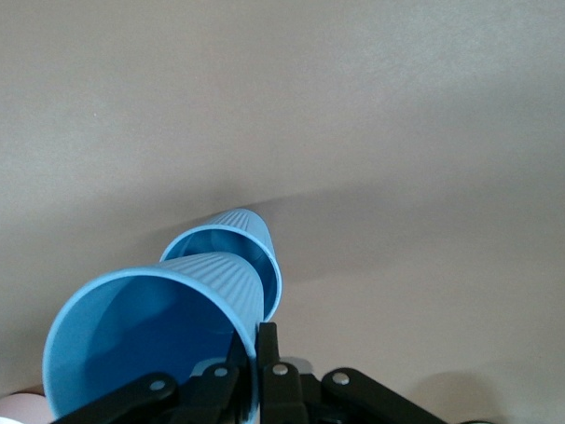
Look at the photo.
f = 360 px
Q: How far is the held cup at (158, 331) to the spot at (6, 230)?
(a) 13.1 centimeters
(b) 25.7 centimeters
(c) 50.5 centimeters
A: b
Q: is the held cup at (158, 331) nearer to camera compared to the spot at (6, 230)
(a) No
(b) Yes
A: b
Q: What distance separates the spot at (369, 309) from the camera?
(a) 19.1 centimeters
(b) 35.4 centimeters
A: b
